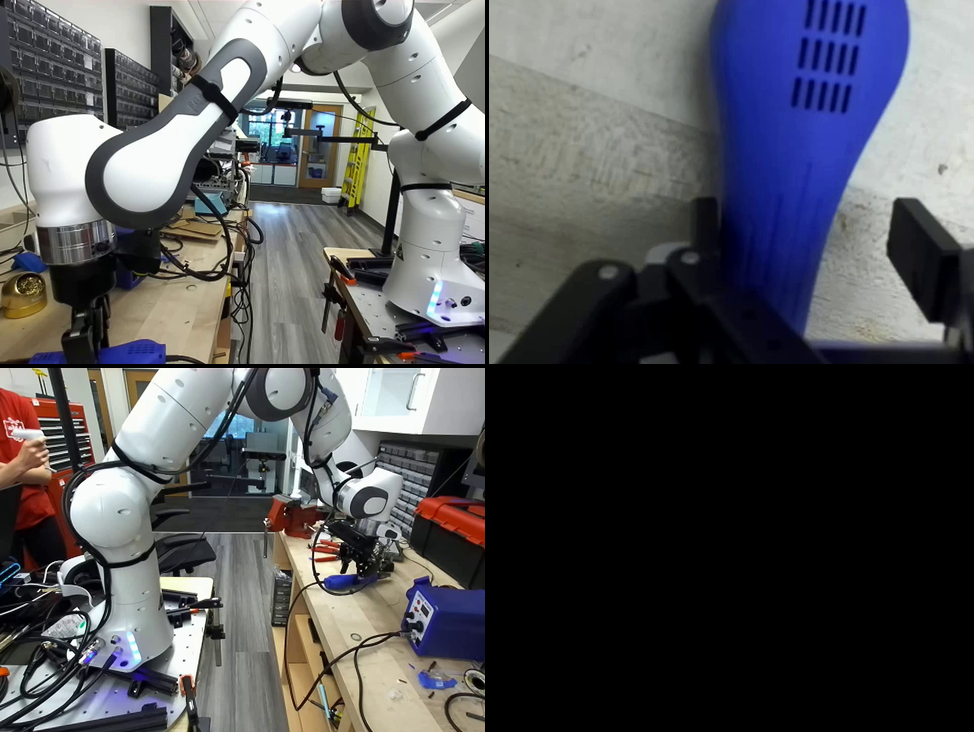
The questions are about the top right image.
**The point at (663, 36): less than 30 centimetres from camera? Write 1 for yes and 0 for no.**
1

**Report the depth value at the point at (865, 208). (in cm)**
~19 centimetres

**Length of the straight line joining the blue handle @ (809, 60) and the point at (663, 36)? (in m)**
~0.05 metres

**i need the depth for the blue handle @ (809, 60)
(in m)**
~0.13 metres

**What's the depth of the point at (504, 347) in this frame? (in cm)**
~19 centimetres

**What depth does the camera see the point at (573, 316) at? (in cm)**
~10 centimetres

